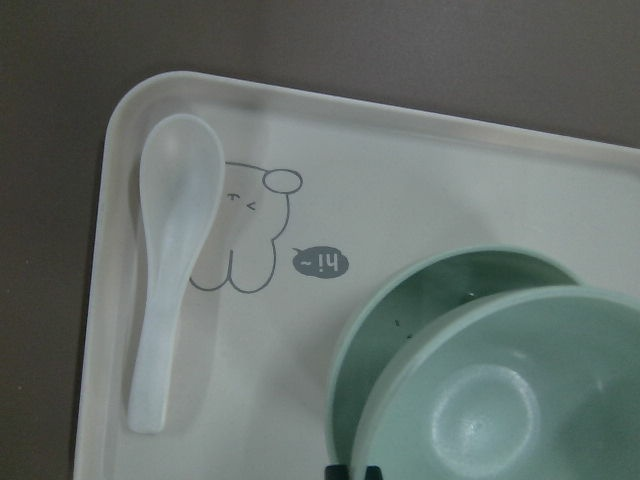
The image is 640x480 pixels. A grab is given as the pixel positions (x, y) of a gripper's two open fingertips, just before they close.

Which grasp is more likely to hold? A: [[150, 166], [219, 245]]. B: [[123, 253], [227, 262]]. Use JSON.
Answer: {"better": "B", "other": "finger_hits_object"}

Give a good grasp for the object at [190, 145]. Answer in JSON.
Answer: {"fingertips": [[125, 273], [218, 282]]}

